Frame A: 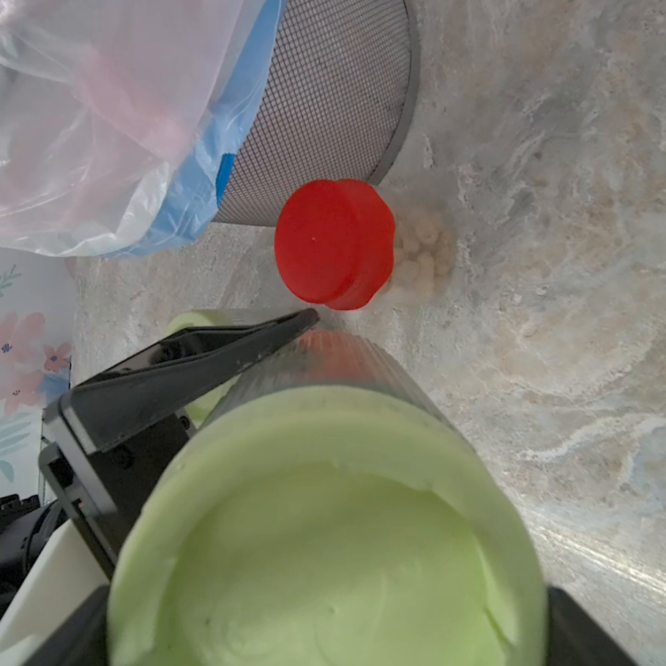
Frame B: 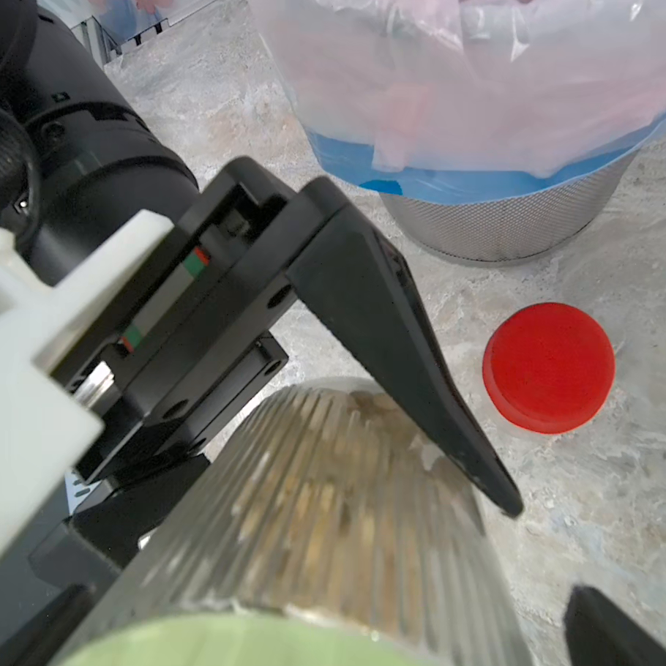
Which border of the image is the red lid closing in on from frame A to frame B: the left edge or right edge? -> right edge
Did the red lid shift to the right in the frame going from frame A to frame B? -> yes
